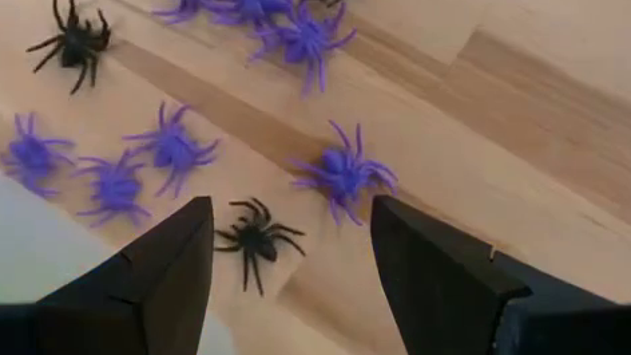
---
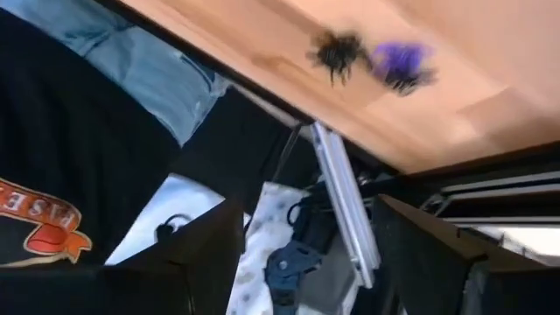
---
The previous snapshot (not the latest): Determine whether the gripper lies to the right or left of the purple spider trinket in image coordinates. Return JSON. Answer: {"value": "right"}
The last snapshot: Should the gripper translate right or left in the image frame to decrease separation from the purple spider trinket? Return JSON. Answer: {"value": "right"}
